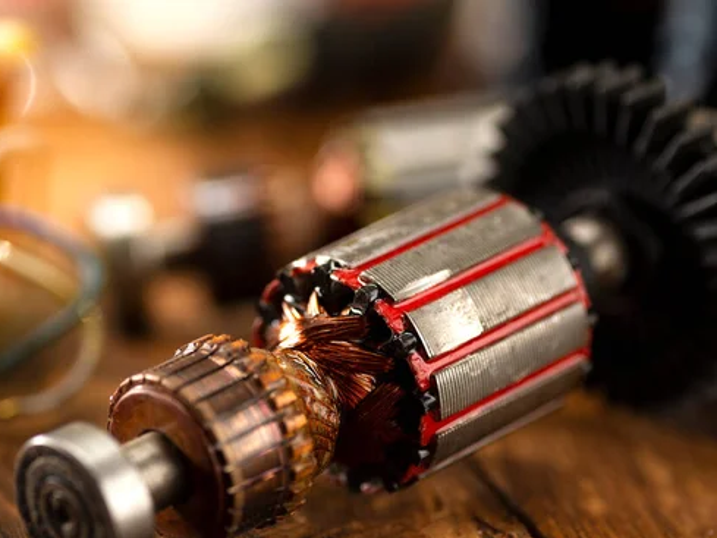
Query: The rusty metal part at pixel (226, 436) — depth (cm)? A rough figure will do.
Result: It's roughly 16 centimeters from the lens.
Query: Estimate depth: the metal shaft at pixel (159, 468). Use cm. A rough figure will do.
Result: That's 16 centimeters.
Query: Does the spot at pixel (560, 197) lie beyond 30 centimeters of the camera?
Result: no
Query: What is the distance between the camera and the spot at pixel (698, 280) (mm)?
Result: Somewhere near 215 millimeters.
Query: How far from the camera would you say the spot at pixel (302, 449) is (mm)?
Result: It's 168 millimeters away.
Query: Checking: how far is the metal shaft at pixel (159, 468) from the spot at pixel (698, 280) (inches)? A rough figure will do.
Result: That's roughly 4 inches.
